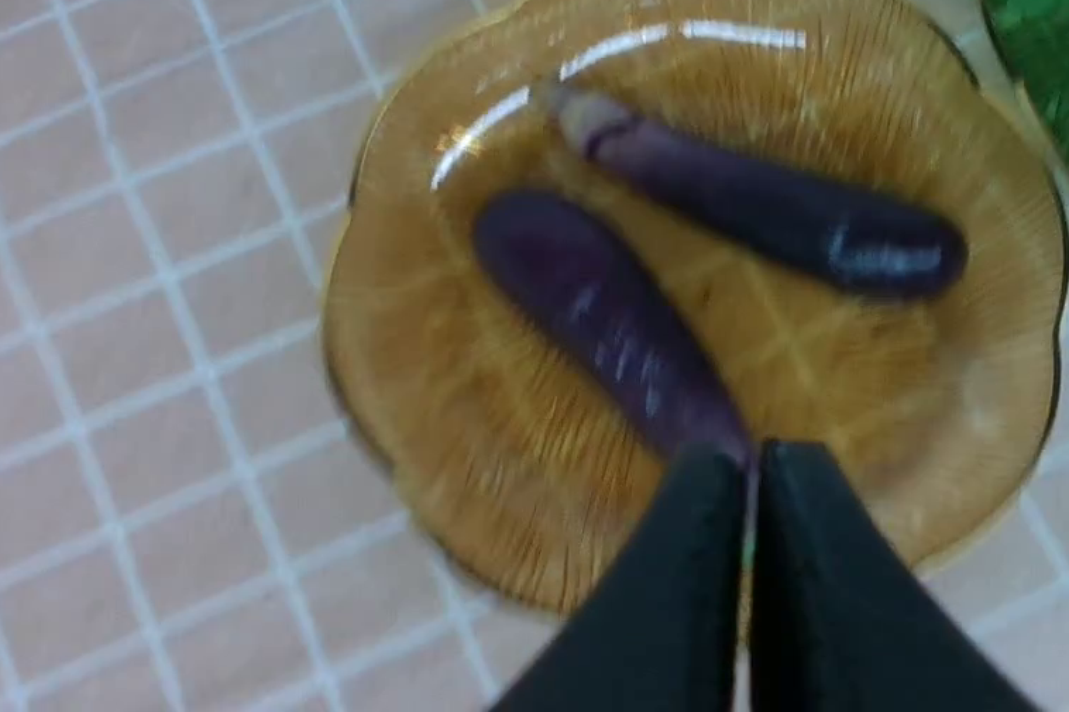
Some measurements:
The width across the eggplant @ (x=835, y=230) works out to 2.8 centimetres.
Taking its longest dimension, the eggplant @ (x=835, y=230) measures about 14.5 centimetres.
